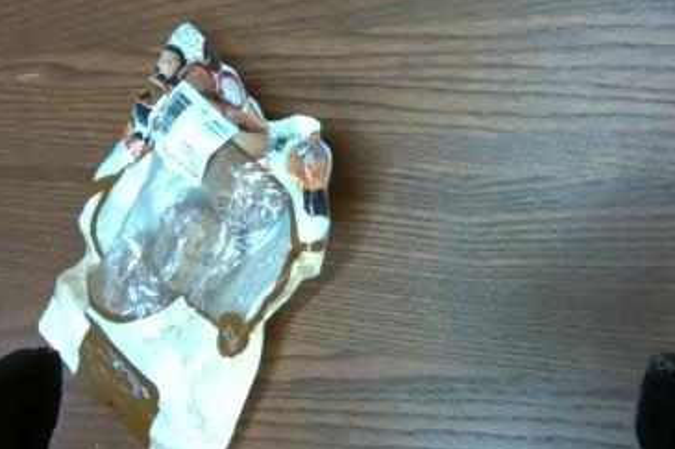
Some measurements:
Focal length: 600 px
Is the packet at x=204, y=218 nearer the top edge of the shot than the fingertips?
yes
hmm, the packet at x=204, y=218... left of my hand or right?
left
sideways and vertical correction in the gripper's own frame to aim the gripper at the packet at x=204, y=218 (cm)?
7.1 centimetres to the left, then 7.8 centimetres down
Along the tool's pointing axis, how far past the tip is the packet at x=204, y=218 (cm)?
about 19.1 centimetres
